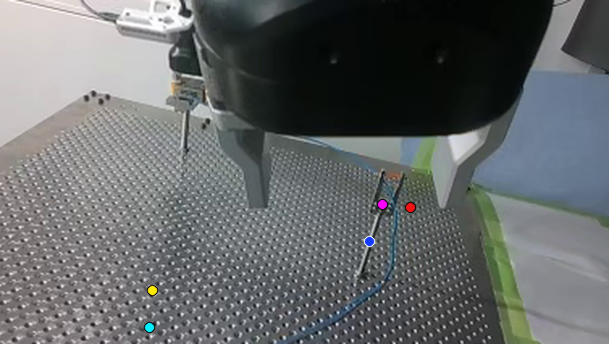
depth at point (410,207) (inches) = 35
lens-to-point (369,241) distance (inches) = 26
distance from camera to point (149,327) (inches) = 21
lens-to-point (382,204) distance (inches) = 25
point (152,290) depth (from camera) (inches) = 23
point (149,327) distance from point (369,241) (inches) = 12
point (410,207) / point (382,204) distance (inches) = 11
